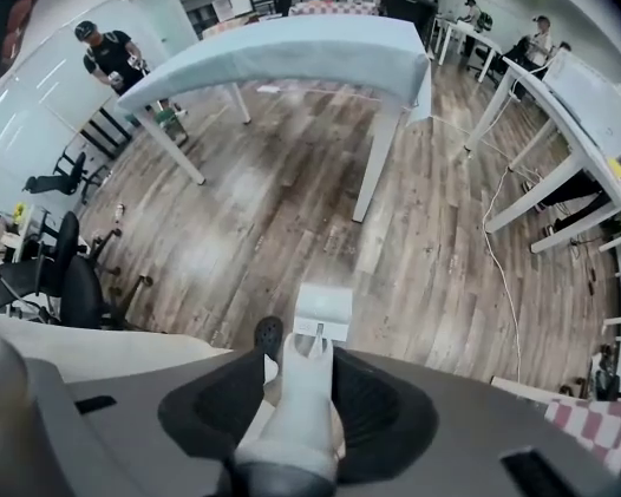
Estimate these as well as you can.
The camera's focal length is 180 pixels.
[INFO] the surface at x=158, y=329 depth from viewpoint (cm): 77.7
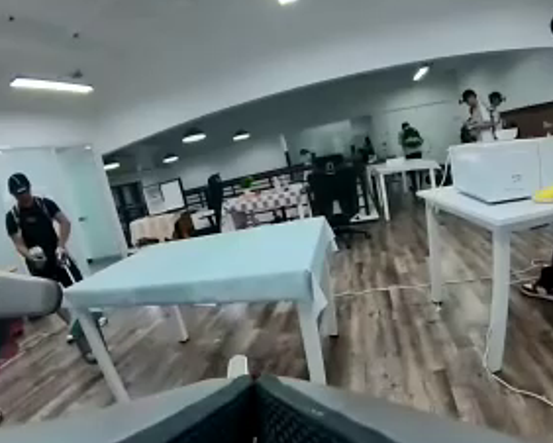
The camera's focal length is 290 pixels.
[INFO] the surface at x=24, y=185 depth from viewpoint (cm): 194.9
